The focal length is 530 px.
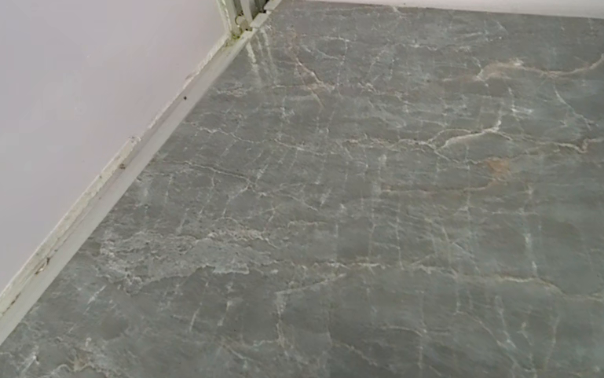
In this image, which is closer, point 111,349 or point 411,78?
point 111,349

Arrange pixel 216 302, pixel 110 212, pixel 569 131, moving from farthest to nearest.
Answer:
pixel 110 212 → pixel 569 131 → pixel 216 302

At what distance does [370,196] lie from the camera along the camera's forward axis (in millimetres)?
308

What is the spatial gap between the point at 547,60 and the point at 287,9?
0.223m

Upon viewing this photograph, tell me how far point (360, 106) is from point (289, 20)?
13.4 centimetres

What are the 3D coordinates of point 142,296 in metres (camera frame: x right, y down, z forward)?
(-0.086, 0.053, 0.291)

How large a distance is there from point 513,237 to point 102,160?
0.963ft

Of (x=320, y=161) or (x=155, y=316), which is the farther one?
(x=320, y=161)

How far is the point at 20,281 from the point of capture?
32.9 cm

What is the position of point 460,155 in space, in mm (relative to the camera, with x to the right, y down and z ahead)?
(93, -20, 316)

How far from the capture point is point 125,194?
34.7 centimetres

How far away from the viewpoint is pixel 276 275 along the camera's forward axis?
28.5 cm

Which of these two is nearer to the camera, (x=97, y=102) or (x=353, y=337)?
(x=353, y=337)

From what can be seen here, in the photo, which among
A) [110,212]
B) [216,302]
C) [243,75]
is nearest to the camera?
[216,302]

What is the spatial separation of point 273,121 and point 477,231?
0.509ft

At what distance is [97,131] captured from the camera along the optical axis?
397 millimetres

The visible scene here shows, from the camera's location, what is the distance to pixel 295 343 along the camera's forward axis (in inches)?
10.19

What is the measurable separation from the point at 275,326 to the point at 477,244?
10.8cm

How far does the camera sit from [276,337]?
0.860 ft

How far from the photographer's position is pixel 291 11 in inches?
18.24

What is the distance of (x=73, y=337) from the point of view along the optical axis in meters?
0.283

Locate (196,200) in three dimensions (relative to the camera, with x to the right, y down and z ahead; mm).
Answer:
(-65, 6, 330)

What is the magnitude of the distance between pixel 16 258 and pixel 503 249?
29.7 cm
